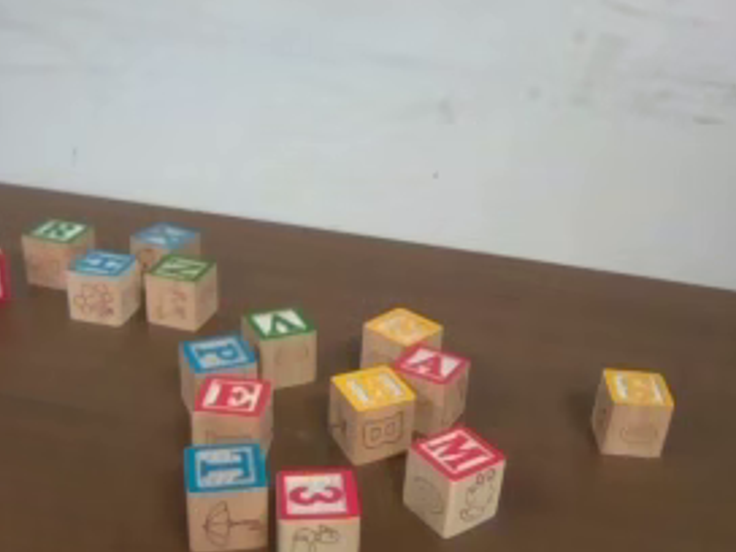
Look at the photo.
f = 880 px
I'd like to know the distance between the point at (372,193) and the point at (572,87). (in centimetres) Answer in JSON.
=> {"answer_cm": 15.6}
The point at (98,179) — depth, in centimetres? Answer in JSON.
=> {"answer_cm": 67.4}
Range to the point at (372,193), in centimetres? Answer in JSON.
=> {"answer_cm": 63.2}
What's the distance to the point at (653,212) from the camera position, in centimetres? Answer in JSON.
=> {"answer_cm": 59.3}
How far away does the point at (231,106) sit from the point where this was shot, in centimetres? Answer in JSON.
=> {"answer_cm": 62.8}
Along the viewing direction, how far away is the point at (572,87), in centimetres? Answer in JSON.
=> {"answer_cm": 57.2}
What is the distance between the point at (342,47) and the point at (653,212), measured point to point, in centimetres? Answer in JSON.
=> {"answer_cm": 23.6}
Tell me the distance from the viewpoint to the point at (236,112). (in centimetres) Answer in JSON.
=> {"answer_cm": 62.9}
